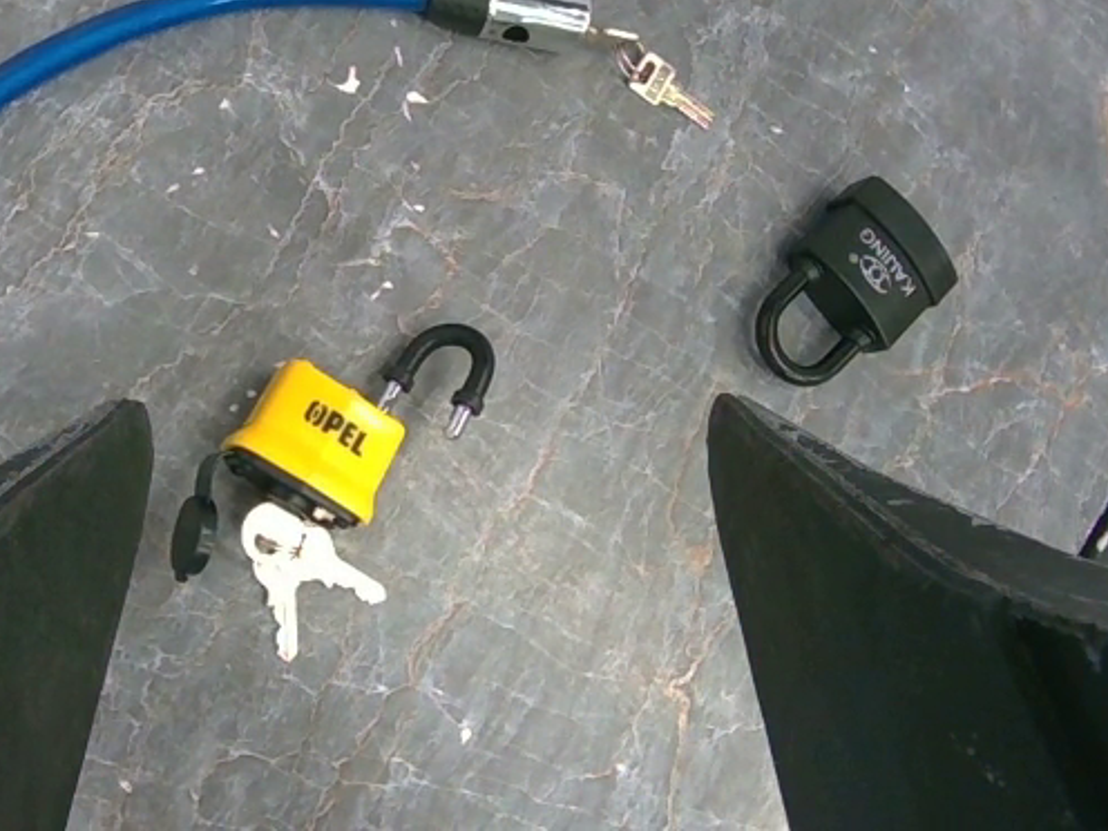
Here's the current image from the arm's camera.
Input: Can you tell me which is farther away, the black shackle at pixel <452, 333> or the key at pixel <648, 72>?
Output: the key
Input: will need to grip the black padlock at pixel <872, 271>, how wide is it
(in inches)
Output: 2.1 inches
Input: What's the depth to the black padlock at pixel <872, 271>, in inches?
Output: 14.8 inches
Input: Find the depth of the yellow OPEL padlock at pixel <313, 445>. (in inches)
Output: 11.5 inches
